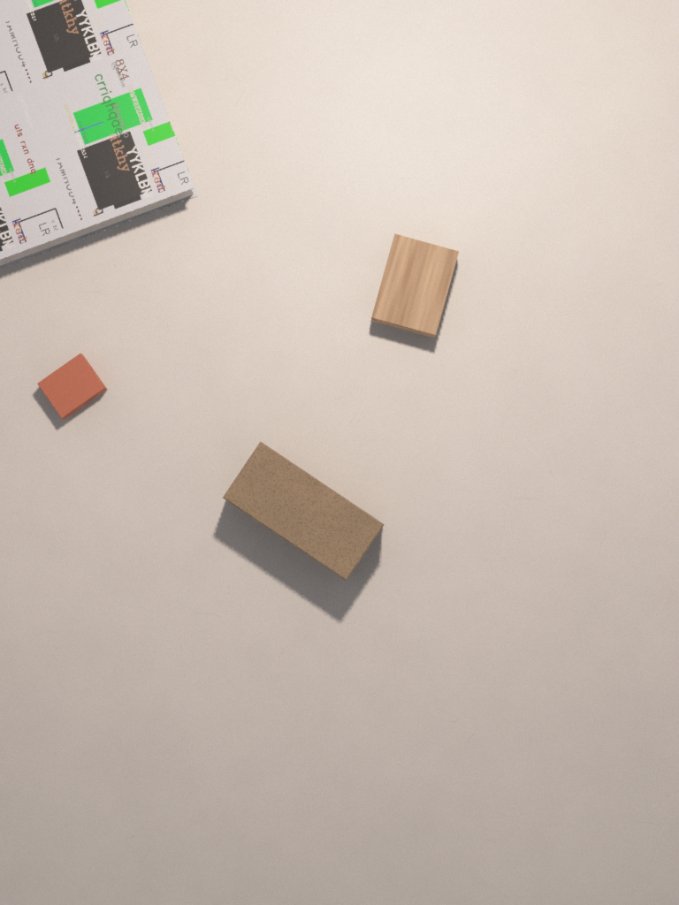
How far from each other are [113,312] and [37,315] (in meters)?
0.04

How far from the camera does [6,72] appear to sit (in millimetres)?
1055

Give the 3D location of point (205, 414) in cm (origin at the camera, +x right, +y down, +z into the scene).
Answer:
(-7.7, -2.2, 107.5)

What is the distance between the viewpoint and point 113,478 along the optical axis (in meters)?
1.07

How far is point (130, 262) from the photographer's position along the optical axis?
3.536ft

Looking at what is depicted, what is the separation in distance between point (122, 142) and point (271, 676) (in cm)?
31.4

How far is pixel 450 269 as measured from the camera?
105.8 centimetres

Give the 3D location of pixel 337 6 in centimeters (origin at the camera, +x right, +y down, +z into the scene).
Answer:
(-0.1, -25.8, 108.3)

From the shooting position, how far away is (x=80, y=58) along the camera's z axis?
3.462 feet

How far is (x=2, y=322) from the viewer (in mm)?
1077

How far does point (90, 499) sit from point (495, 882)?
0.32 m

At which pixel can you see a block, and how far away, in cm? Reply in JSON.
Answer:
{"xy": [415, 285], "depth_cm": 105.8}

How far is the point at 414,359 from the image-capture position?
3.529 ft

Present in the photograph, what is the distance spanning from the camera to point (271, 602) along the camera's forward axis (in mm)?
1071

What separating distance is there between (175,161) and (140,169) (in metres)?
0.02
